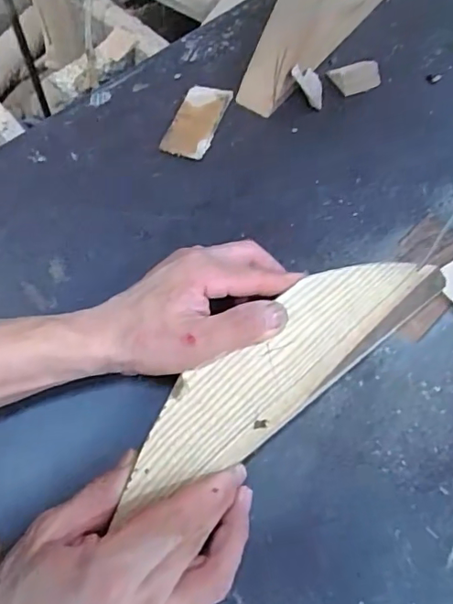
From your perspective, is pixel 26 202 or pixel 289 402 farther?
pixel 26 202

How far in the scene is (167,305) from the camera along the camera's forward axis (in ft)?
1.047

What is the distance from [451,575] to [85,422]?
23.7 centimetres

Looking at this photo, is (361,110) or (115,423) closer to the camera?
(115,423)

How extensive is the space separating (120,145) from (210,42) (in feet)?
0.571

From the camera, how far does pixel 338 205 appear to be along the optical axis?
17.48 inches

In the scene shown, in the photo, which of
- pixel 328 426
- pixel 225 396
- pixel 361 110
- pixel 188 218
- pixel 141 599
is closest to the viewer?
pixel 141 599

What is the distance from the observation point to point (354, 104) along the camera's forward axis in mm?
498

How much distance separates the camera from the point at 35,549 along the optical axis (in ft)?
0.909

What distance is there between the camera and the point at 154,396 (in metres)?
0.373

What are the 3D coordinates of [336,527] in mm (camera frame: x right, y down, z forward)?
(64, 132, 339)

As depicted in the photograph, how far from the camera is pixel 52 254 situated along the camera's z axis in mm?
417

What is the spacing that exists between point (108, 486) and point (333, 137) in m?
0.351

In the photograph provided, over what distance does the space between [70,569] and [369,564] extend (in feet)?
0.560

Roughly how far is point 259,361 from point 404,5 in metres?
0.486

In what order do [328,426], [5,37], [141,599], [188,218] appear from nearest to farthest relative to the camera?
[141,599] < [328,426] < [188,218] < [5,37]

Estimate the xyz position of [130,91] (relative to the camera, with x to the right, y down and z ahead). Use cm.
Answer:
(-9.5, -21.0, 49.6)

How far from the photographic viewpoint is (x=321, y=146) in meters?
0.473

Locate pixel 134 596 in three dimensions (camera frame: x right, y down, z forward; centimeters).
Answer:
(-4.3, 13.4, 26.4)

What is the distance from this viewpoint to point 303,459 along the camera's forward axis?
353mm

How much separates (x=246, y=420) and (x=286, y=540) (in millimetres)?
75

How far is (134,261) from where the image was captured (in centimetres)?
41.2
